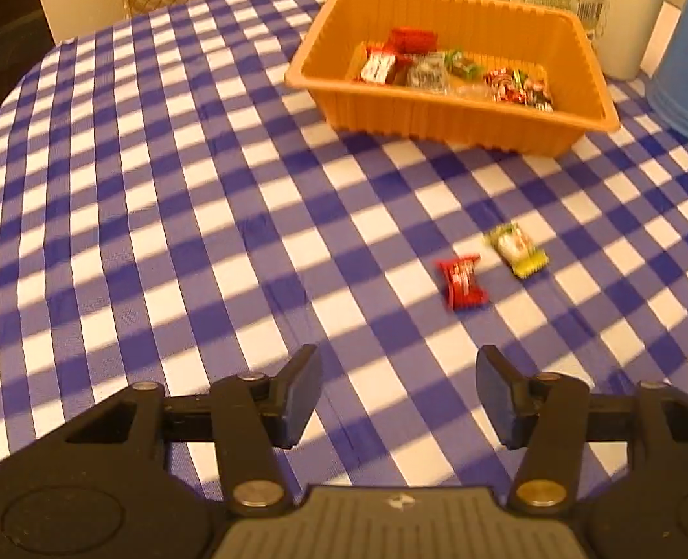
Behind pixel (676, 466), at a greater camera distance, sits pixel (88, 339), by 25.2 centimeters.
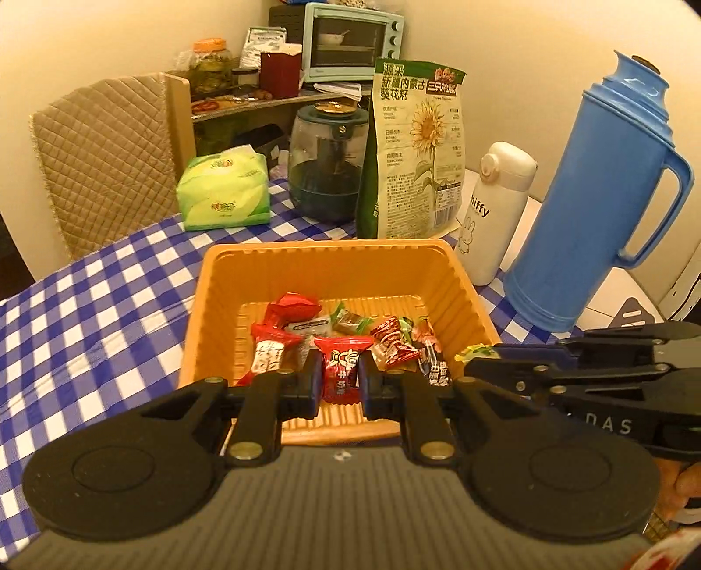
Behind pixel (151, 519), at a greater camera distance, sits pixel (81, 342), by 25.0 centimeters.
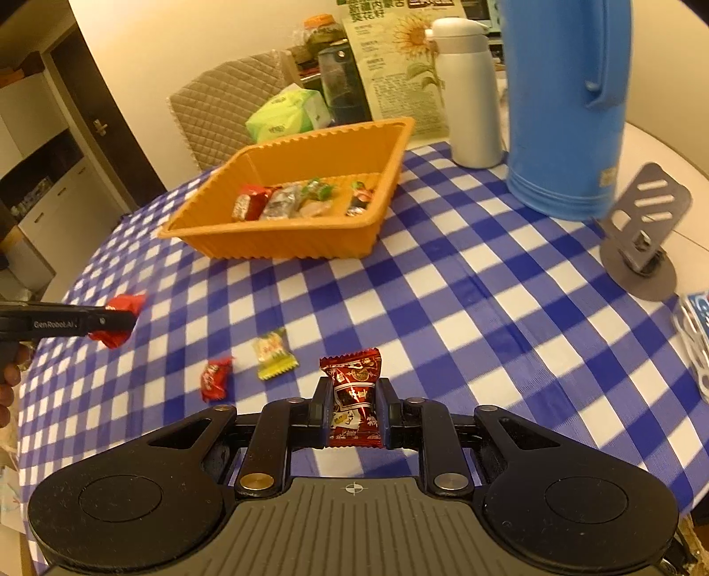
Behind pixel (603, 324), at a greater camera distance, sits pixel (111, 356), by 12.8 centimeters.
